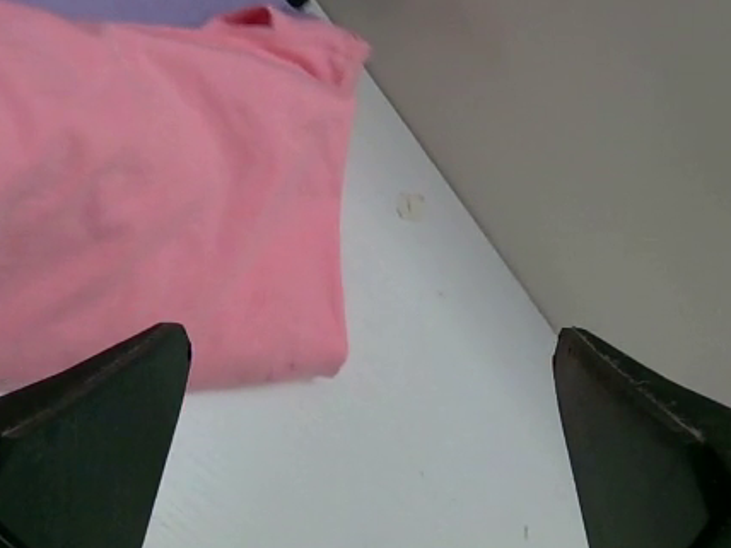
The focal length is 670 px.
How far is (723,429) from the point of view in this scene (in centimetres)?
8.5

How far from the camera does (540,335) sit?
57.0 centimetres

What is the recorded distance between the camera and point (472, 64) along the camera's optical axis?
49.0cm

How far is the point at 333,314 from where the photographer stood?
376 millimetres

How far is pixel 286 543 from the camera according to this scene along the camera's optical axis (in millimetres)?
364

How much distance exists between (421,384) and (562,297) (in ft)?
0.652

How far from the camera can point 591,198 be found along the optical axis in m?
0.516

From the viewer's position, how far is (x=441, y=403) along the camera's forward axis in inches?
18.47

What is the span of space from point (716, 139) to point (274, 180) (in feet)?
1.008

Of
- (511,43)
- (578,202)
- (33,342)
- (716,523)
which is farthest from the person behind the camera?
(578,202)

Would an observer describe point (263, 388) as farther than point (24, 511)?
Yes

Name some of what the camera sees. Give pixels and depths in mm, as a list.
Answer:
- pink shirt (115, 192): 266 mm

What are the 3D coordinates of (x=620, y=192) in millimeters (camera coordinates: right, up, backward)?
(195, 62, -502)

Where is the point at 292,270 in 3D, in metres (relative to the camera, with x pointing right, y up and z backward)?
(-0.037, 0.002, -0.351)

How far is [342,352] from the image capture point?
0.385 m

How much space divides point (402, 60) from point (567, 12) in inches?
5.16

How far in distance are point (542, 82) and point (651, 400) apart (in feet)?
1.372

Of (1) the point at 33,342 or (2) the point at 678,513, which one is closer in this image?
(2) the point at 678,513
